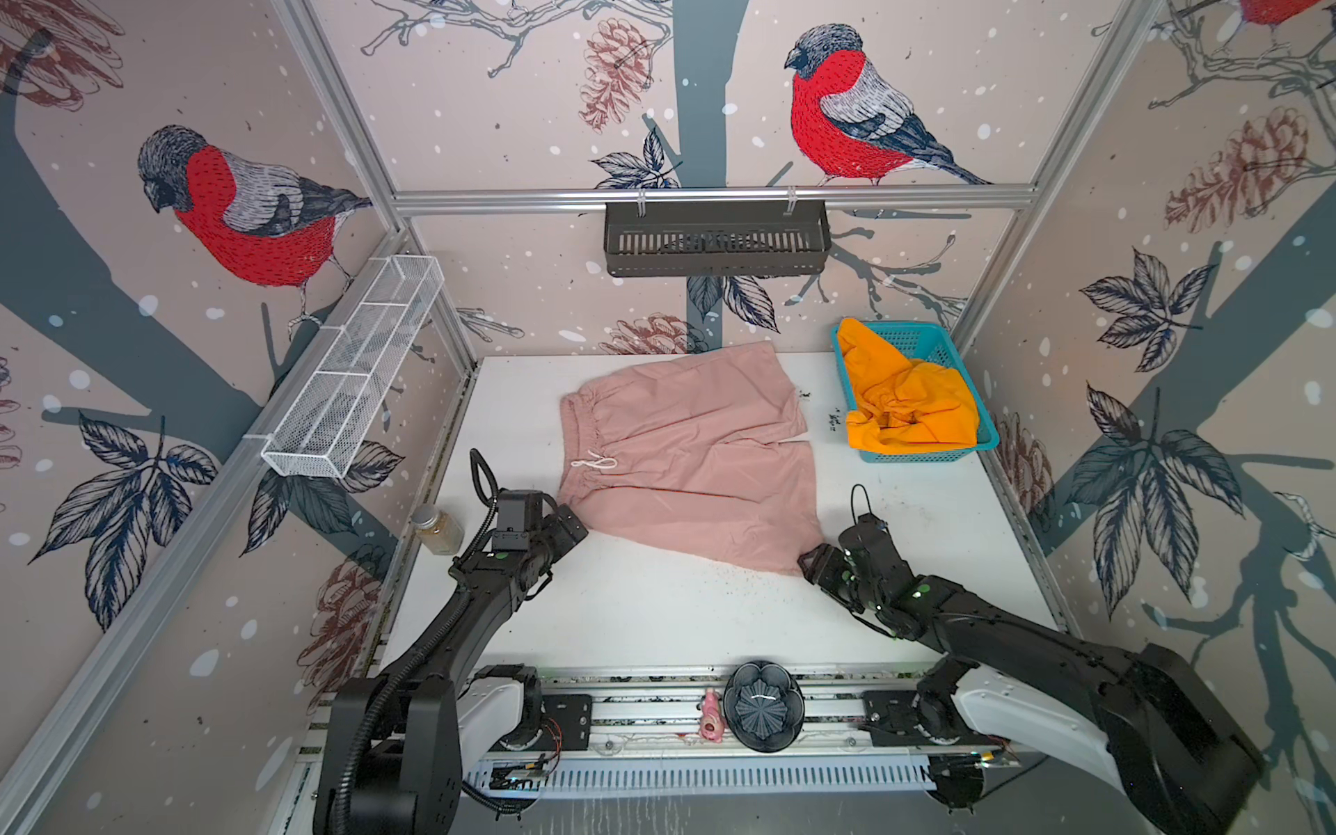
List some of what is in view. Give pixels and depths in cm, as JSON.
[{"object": "glass jar with lid", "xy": [433, 526], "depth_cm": 85.1}, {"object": "black round flower-shaped bowl", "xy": [763, 705], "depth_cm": 75.0}, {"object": "white wire mesh basket", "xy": [354, 359], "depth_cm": 80.2}, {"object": "black hanging shelf basket", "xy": [789, 236], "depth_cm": 95.6}, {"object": "small pink toy", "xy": [713, 721], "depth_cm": 71.3}, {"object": "horizontal aluminium frame bar", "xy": [603, 201], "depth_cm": 93.4}]
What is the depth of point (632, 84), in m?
0.829
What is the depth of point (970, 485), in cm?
101.0
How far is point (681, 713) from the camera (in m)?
0.756
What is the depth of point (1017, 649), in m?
0.517
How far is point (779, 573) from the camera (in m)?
0.887
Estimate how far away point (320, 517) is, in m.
0.786
